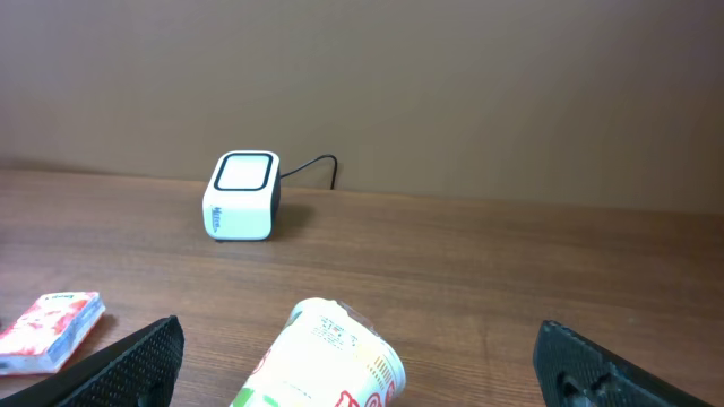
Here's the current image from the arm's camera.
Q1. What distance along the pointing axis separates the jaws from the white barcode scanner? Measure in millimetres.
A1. 372 millimeters.

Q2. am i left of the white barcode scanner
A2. No.

